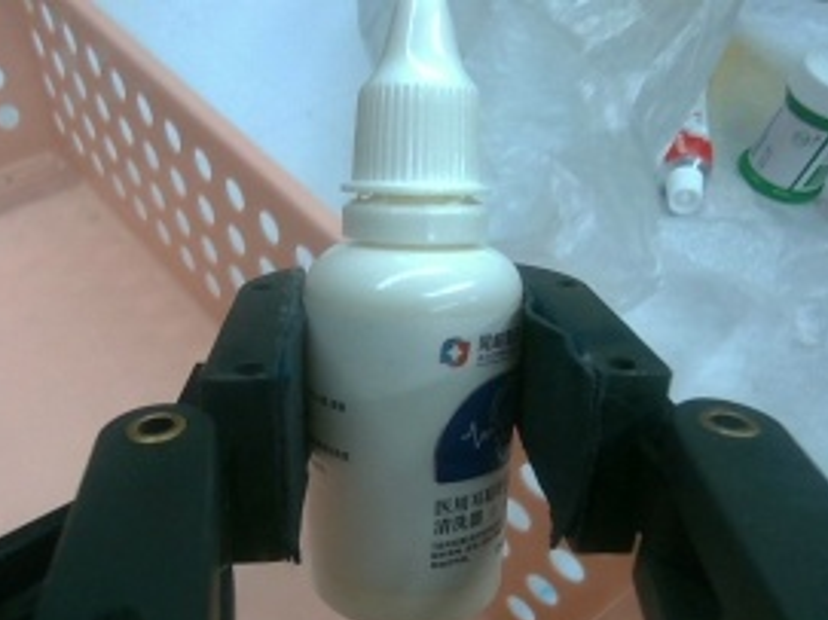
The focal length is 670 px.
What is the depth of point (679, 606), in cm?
7.1
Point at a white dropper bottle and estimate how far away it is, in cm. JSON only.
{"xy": [414, 398], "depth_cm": 9.6}
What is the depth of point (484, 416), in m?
0.099
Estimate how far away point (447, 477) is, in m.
0.100
